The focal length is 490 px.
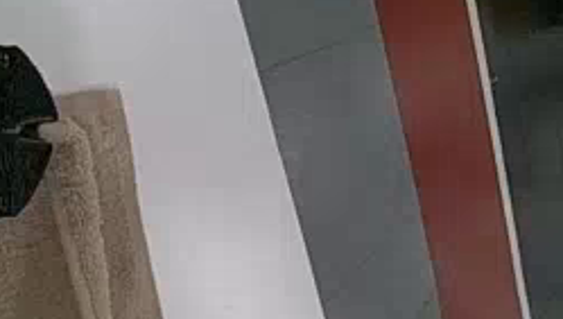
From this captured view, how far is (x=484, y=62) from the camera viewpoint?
2784 millimetres

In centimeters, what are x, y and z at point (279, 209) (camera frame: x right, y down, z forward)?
(-0.3, 4.1, 41.6)

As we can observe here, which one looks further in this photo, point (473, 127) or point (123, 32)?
point (473, 127)

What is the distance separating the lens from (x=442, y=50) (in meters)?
2.428

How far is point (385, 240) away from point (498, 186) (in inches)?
45.68

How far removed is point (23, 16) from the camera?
0.259 meters

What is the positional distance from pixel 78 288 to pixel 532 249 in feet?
11.283

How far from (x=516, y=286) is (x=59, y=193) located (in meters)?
3.240

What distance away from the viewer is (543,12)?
11.474 ft

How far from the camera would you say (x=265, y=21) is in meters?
1.537

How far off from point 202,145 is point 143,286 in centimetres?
10.6

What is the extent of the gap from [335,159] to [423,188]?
25.89 inches

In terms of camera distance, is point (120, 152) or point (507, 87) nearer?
point (120, 152)

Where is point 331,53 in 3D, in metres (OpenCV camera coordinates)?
(0.174, -0.385, 1.786)

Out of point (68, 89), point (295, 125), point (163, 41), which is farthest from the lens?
point (295, 125)

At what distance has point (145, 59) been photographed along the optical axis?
0.320 metres

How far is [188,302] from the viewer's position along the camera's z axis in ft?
1.147

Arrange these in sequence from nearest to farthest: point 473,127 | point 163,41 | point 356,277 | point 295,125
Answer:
point 163,41 < point 295,125 < point 356,277 < point 473,127

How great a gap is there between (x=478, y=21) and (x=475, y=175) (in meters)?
0.820

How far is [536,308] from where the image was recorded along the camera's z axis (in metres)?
3.290

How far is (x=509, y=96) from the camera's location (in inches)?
119.94

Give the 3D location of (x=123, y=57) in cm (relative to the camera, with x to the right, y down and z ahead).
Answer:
(-10.3, -6.6, 30.6)

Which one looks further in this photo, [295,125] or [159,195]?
[295,125]
